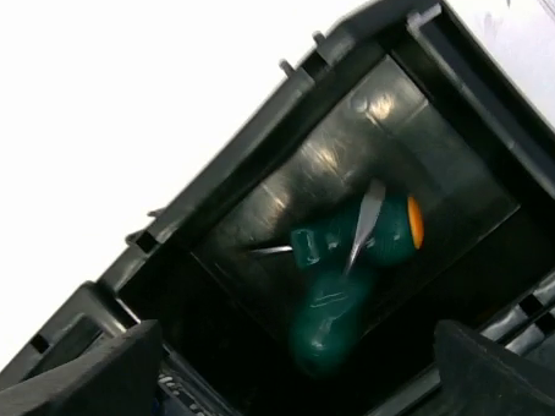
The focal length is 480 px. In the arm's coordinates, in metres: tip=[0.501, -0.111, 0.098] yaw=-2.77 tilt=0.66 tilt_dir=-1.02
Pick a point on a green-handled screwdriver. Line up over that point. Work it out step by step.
Green-handled screwdriver: at (396, 237)
Where the gripper would land: (320, 280)
Error right in the image ≈ 0.033 m
Error up in the image ≈ 0.019 m
Image right, in the arm's axes = (cos(yaw), sin(yaw)) = (cos(-2.77), sin(-2.77)) = (-0.932, -0.363)
Image up, in the arm's axes = (-sin(yaw), cos(yaw)) = (0.363, -0.932)
Move = error right × image right + error up × image up = 0.033 × (-0.932, -0.363) + 0.019 × (0.363, -0.932) = (-0.024, -0.030) m
Target = tip + move = (0.501, -0.111) + (-0.024, -0.030) = (0.477, -0.141) m
Distance to move = √((-0.024)² + (-0.030)²) = 0.038 m
Lined up to begin with (within 0.02 m)? 0.038 ≥ 0.02, so no
